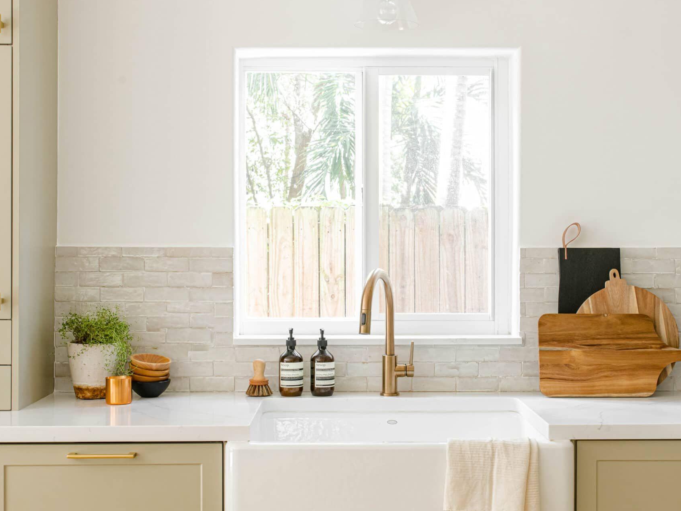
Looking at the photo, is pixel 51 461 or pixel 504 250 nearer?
pixel 51 461

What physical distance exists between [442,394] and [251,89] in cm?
127

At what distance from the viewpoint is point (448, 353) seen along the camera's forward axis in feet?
8.42

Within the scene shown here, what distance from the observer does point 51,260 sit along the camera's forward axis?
2.57 meters

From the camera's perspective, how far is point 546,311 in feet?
8.43

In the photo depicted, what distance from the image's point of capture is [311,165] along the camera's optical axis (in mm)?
2716

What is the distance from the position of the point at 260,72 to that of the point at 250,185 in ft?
1.32

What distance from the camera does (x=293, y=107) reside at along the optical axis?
272 centimetres

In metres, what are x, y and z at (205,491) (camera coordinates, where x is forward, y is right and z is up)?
(2.02, -0.36, -0.63)

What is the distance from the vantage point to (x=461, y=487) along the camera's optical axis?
6.25 feet

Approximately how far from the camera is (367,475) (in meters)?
1.93

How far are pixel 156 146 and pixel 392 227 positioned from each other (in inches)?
34.1

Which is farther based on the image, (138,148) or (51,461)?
(138,148)

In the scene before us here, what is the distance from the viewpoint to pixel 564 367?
96.3 inches

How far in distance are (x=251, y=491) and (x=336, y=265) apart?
975mm

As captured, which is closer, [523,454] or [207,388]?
[523,454]

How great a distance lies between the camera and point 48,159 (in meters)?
2.51

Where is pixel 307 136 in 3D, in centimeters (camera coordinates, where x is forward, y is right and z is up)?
(272, -12, 43)

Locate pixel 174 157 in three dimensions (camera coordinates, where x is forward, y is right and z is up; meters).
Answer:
(2.59, -0.56, 0.33)

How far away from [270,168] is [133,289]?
0.64 m

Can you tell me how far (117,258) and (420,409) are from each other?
1138 mm
